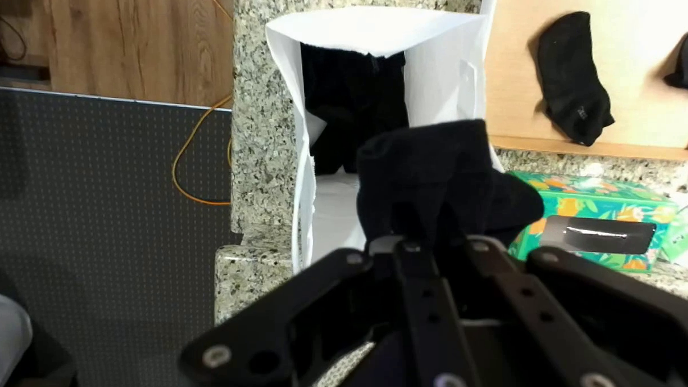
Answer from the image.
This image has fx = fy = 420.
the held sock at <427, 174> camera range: 14.3 centimetres
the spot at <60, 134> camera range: 143.1 centimetres
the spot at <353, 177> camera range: 63.0 centimetres
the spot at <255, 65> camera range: 58.2 centimetres
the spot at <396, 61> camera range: 57.4 centimetres
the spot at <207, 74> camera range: 139.1 centimetres
